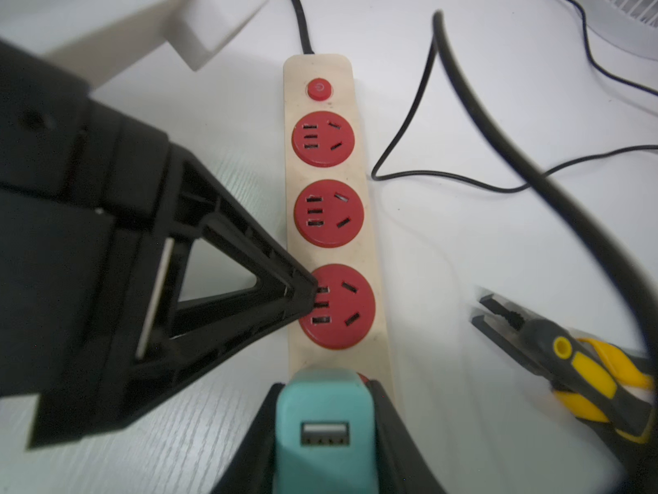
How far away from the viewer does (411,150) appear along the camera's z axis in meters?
0.187

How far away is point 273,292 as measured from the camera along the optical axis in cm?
10.8

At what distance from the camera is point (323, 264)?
129 mm

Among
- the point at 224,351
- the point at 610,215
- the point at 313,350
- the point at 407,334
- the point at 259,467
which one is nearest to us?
the point at 259,467

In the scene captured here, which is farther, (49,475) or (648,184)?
(648,184)

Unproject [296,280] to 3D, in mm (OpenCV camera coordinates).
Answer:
(-13, 12, 111)

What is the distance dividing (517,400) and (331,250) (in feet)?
0.386

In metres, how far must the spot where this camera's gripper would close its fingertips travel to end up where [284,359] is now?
0.050

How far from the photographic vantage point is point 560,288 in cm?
16.2

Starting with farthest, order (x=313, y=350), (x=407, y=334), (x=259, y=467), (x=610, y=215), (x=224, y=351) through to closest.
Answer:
1. (x=610, y=215)
2. (x=407, y=334)
3. (x=313, y=350)
4. (x=224, y=351)
5. (x=259, y=467)

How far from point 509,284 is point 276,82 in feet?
0.647

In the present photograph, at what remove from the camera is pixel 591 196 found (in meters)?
0.184

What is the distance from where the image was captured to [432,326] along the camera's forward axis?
0.151 m

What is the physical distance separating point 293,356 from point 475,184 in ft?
0.492

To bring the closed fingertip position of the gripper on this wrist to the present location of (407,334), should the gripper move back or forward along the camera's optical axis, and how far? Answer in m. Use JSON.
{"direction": "forward", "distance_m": 0.053}

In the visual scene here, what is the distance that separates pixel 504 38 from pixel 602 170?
12.6cm

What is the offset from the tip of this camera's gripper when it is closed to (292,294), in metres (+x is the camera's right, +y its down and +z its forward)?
(-0.013, -0.032, 0.013)

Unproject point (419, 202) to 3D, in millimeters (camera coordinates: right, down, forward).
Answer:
(57, -26, 174)

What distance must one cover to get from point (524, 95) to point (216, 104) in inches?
8.95

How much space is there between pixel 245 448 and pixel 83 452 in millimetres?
115

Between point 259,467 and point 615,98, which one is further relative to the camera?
point 615,98

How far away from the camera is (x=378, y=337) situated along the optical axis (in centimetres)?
12.2

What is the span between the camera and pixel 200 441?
5.02 inches

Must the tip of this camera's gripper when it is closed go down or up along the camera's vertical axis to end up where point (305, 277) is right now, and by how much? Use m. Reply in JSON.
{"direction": "up", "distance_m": 0.037}

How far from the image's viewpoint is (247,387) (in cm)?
13.6

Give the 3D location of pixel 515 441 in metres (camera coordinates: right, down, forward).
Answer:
(0.090, 0.087, 0.137)

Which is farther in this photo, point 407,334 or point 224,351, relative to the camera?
point 407,334
